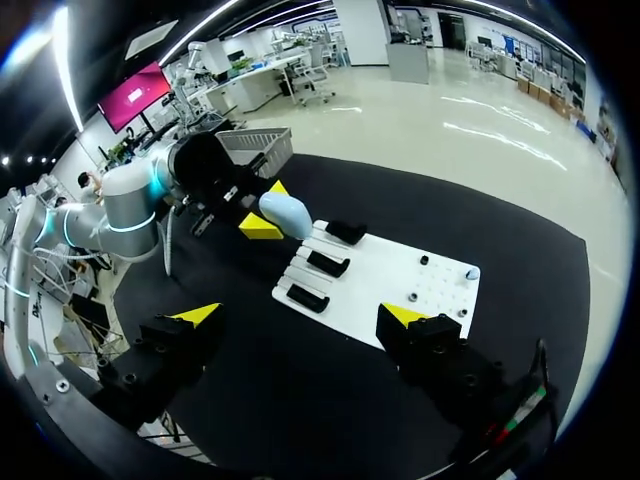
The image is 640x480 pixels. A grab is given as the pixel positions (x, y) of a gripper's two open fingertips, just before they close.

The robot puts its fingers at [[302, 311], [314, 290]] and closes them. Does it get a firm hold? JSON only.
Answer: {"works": true}

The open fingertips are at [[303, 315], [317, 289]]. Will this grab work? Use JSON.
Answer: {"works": true}

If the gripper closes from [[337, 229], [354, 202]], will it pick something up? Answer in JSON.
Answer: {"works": false, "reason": "finger_hits_object"}

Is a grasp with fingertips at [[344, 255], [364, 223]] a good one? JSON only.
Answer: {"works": true}

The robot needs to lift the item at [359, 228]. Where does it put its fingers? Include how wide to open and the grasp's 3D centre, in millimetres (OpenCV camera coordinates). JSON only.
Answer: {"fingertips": [[322, 229], [374, 241]], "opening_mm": 89, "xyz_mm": [64, 3, 337]}

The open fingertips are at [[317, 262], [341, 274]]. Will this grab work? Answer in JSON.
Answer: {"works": false, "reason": "too_narrow"}

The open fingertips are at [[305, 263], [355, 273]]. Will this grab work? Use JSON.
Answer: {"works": true}

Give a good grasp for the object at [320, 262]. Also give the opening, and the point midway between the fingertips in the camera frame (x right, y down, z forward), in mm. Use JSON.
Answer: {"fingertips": [[323, 280], [334, 256]], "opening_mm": 42, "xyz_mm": [32, 52, 312]}

